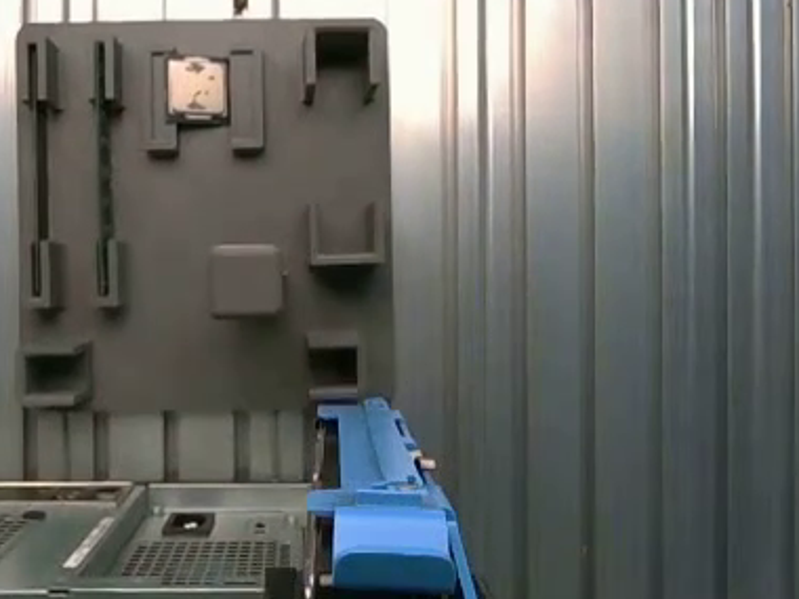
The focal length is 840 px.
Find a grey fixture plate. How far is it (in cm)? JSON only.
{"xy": [200, 223], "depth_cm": 46.3}
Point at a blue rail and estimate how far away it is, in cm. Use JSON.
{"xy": [394, 553], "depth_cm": 11.4}
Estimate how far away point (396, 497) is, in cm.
13.2
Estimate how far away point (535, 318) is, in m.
0.48
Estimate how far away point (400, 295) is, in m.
0.47
